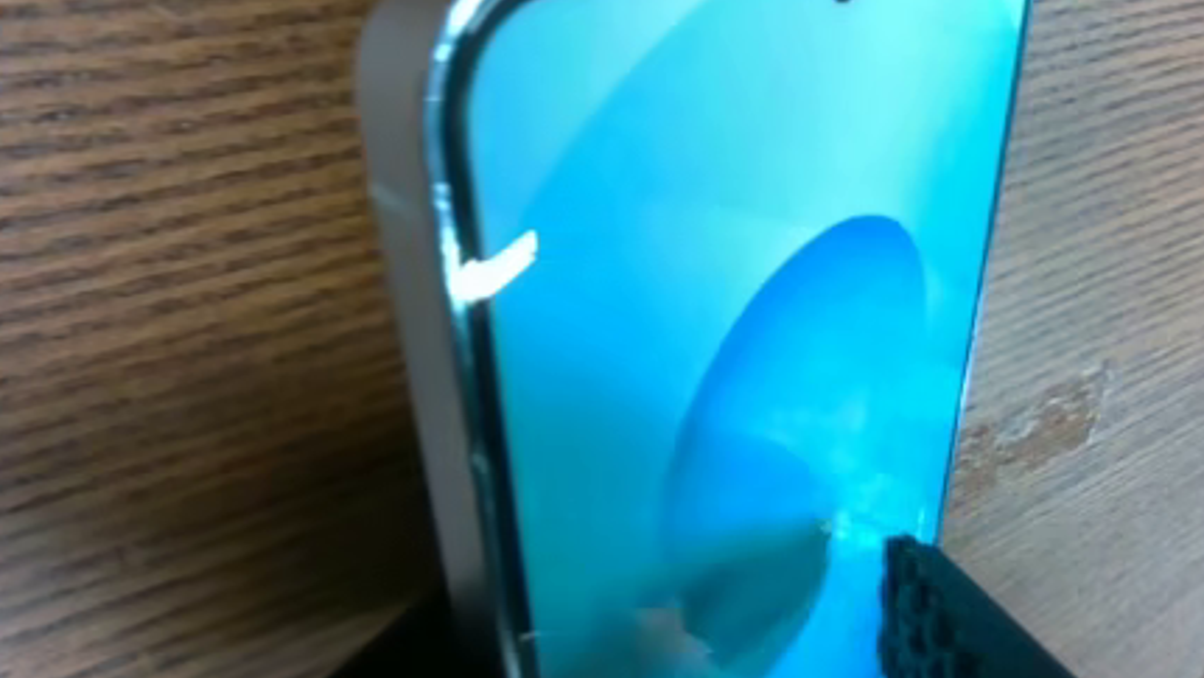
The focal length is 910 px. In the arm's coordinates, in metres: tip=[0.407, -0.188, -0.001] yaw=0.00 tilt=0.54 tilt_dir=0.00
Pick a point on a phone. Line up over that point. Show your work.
Phone: pixel (693, 88)
Spot straight below the gripper: (712, 583)
Offset right in the image ~ -0.008 m
Offset up in the image ~ 0.056 m
Image right, in the arm's axes = (cos(yaw), sin(yaw)) = (cos(0.00), sin(0.00)) = (1.000, 0.000)
Image up, in the arm's axes = (-sin(yaw), cos(yaw)) = (0.000, 1.000)
Move = offset right * image right + offset up * image up = -0.008 * (1.000, 0.000) + 0.056 * (0.000, 1.000) = (-0.008, 0.056) m
New position = tip + move = (0.407, -0.188) + (-0.008, 0.056) = (0.399, -0.132) m
Length of the move = sqrt((-0.008)**2 + 0.056**2) = 0.057 m
Lined up before the move (within 0.02 m)? 0.057 >= 0.02, so no
